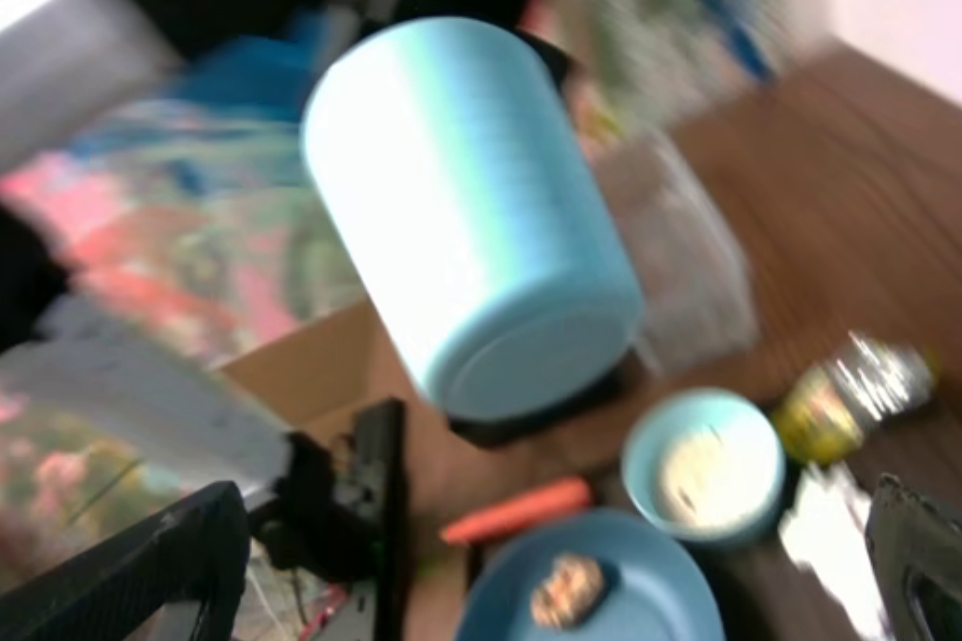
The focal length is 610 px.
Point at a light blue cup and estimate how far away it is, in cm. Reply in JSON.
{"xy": [701, 409], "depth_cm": 50.3}
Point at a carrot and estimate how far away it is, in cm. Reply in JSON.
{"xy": [560, 498], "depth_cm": 51.3}
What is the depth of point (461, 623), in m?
0.447
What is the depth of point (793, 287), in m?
0.602
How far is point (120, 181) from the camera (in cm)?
92.0
